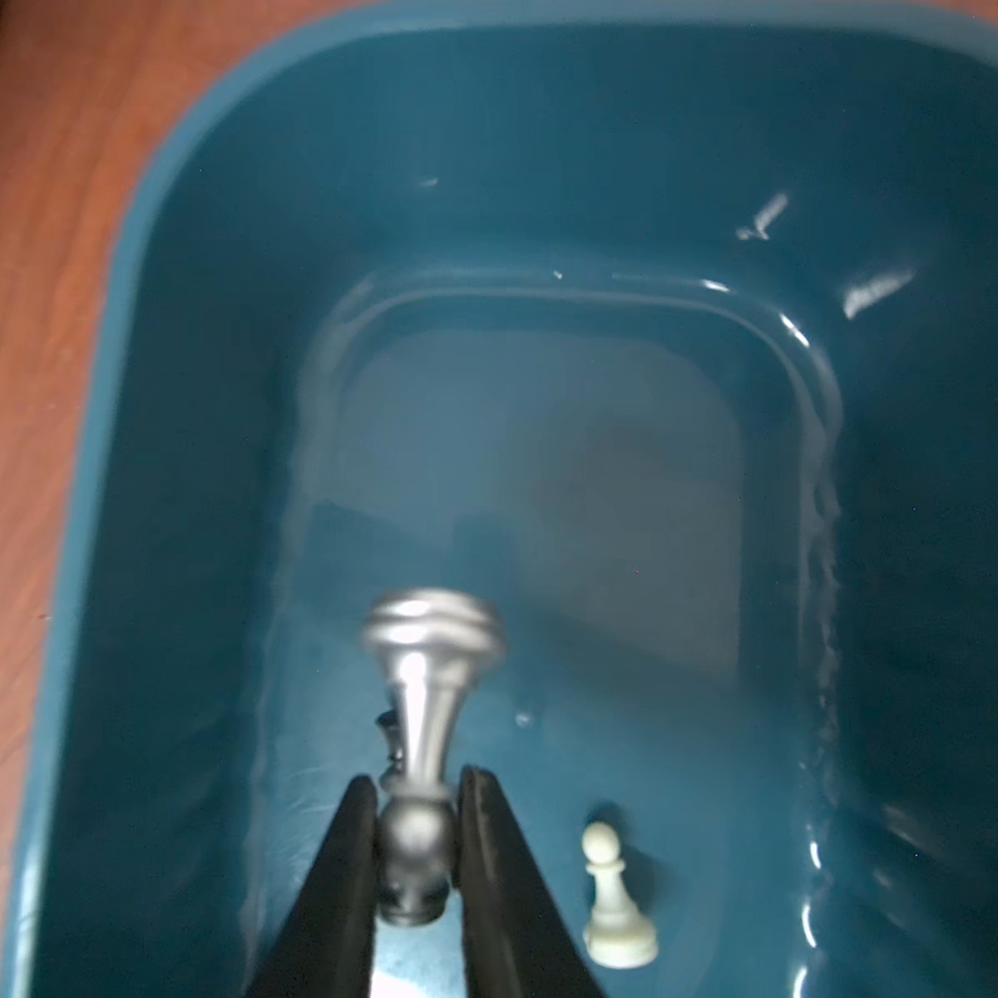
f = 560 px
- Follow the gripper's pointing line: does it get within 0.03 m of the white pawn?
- nope
